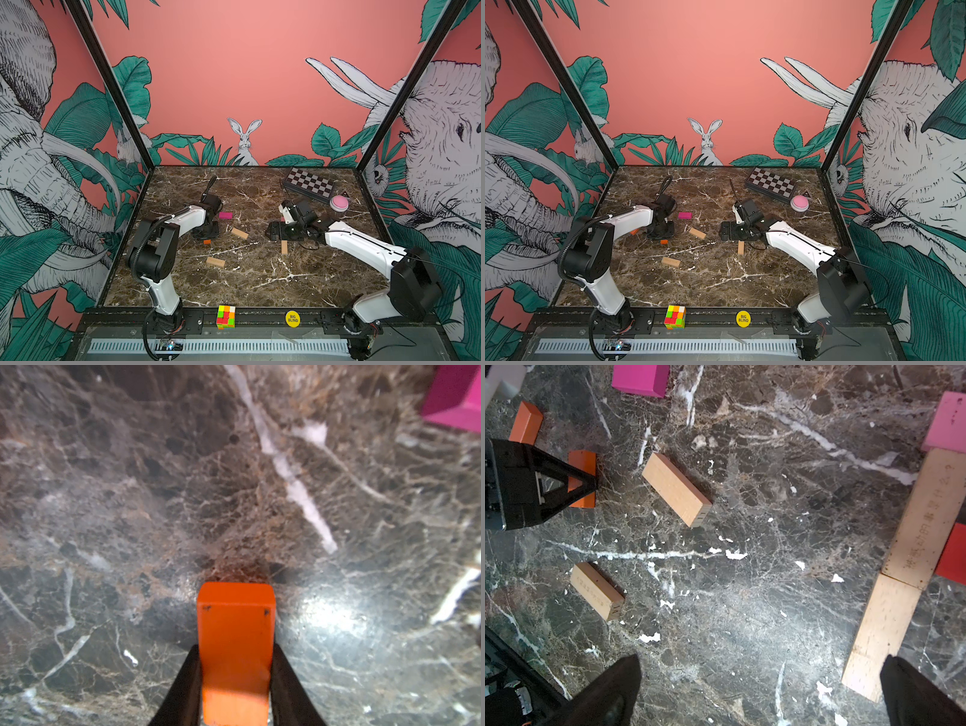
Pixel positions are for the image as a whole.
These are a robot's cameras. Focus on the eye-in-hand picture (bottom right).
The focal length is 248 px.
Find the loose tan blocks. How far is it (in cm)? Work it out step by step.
Location: (676, 488)
Endpoints: (648, 461), (703, 518)
Apparent span = √((703 - 648)² + (518 - 461)²) = 79 px
Physical span ≈ 7.6 cm
Depth = focal length · physical span / apparent span = 248 · 7.6 / 79 = 23.9 cm
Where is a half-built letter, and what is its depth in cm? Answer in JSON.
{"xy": [932, 518], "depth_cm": 14.4}
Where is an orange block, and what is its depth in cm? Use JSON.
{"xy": [582, 459], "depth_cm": 27.8}
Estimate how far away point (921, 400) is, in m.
0.157
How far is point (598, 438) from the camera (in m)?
0.286
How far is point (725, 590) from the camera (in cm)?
22.1
